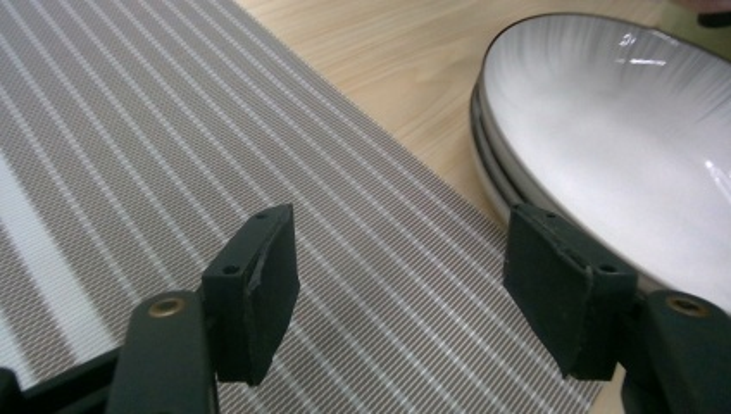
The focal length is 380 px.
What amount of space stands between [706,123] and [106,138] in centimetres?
32.2

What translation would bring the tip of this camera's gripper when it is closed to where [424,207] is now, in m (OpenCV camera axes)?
(0.019, -0.007, 0.068)

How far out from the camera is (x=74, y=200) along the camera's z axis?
0.518ft

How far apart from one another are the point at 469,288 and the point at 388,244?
4.0 centimetres

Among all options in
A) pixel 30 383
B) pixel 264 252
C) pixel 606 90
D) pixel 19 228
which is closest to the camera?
pixel 264 252

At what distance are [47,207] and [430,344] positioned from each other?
0.17m

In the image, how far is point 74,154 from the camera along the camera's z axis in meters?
0.17

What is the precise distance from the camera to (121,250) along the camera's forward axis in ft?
0.49

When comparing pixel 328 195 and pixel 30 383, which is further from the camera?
pixel 328 195

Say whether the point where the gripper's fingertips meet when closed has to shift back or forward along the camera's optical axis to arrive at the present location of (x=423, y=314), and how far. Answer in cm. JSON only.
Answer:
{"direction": "forward", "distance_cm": 3.9}

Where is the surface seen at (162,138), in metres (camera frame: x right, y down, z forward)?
(-0.100, -0.033, 0.182)

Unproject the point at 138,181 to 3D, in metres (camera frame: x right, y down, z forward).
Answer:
(-0.102, -0.011, 0.167)

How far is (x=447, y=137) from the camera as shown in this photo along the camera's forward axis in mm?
212

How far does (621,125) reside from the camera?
219mm

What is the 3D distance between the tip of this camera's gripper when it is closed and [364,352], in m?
0.06

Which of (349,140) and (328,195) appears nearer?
(328,195)

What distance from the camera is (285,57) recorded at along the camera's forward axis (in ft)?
0.75

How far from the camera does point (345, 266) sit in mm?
159

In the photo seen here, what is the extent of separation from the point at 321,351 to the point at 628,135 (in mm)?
209

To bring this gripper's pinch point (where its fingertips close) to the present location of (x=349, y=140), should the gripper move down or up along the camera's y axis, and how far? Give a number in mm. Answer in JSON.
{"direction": "up", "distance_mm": 42}

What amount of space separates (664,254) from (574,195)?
1.83 inches

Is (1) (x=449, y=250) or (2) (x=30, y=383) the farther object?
(1) (x=449, y=250)

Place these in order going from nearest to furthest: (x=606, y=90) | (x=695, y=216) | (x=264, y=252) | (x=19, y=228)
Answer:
(x=264, y=252) → (x=19, y=228) → (x=695, y=216) → (x=606, y=90)

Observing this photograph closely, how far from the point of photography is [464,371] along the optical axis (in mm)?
143

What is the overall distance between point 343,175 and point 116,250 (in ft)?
0.34

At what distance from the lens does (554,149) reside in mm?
201

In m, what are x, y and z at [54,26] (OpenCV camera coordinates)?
(-0.181, -0.104, 0.215)
